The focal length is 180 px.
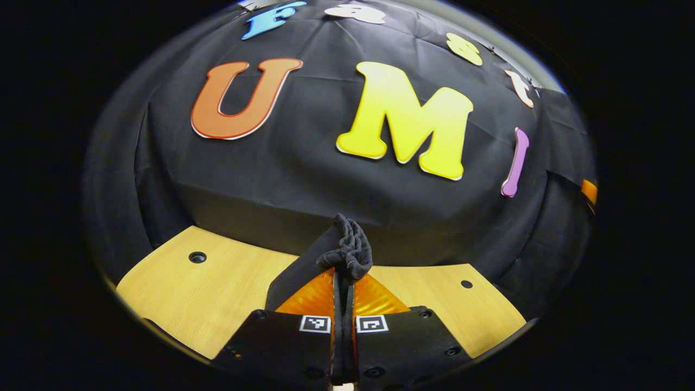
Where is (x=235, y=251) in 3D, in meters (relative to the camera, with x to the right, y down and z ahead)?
(-0.349, 0.188, 0.448)

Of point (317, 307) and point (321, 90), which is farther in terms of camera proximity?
point (321, 90)

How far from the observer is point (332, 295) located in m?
0.09

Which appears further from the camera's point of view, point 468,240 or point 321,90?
point 468,240

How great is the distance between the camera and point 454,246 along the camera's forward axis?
0.49 metres

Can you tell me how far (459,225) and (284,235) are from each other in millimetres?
511

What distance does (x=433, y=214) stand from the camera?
1.440ft

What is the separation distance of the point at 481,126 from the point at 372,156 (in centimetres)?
39.9

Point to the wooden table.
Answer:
(206, 288)

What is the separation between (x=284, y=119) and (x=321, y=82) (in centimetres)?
14.3

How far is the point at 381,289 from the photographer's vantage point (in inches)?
3.91

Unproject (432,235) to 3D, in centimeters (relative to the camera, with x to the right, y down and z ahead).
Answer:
(25.9, 12.5, 46.4)

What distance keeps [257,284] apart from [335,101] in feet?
1.86

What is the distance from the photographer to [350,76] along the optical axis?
0.34 m

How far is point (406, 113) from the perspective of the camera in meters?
0.37

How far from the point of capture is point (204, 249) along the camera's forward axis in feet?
1.34

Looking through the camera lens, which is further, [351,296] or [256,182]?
[256,182]

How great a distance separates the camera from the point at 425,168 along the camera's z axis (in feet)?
1.30
